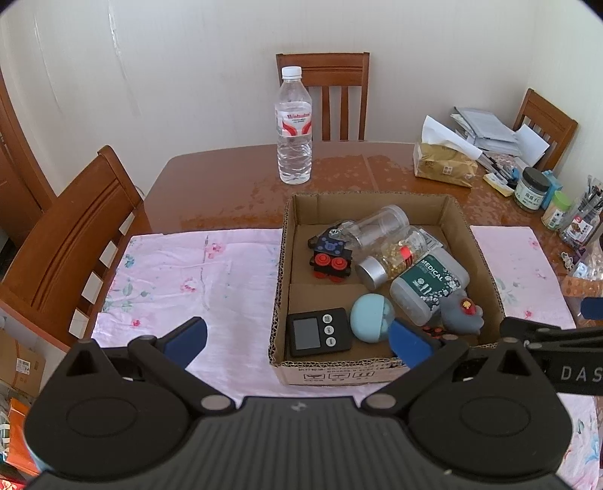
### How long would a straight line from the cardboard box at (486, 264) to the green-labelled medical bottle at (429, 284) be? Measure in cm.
8.4 centimeters.

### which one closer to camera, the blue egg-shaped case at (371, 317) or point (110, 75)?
The blue egg-shaped case at (371, 317).

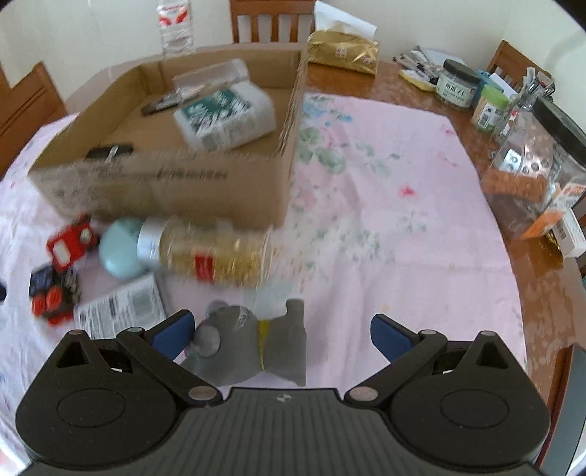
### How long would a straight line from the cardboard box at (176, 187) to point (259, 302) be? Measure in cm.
10.1 centimeters.

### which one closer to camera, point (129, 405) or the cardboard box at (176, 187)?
Point (129, 405).

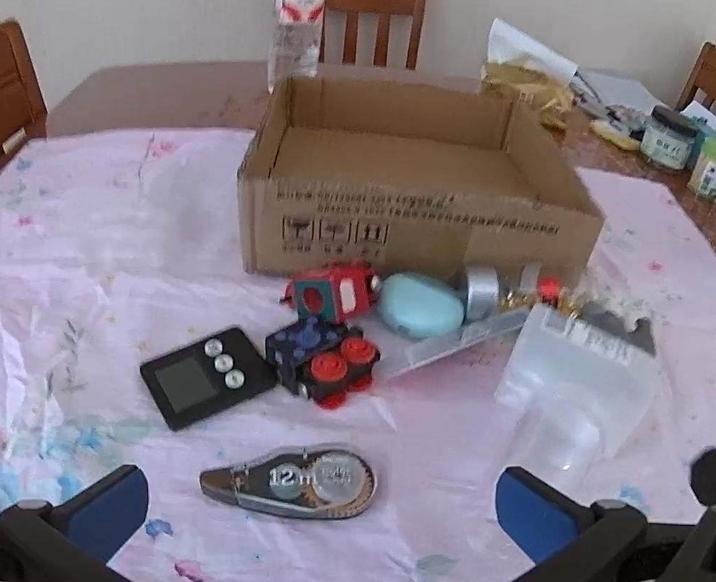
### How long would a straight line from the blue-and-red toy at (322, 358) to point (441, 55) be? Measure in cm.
134.6 centimeters.

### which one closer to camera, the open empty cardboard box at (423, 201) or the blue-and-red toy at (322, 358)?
The blue-and-red toy.

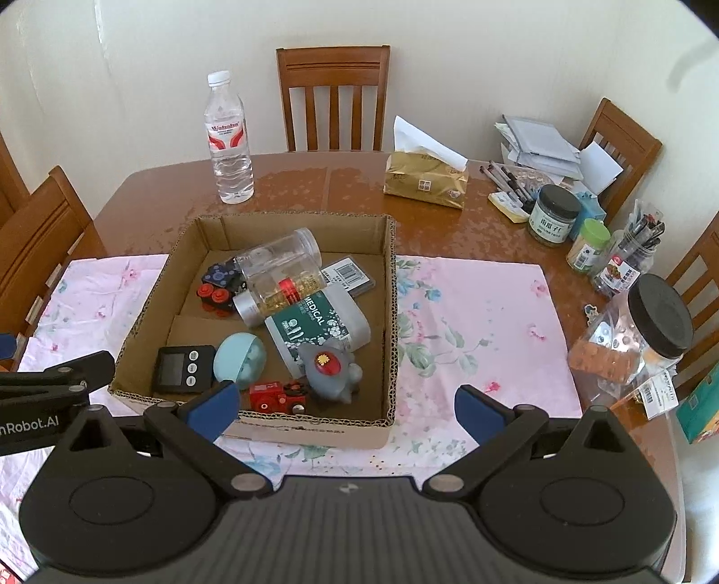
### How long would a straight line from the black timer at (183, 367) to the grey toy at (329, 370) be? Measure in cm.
16.9 centimeters.

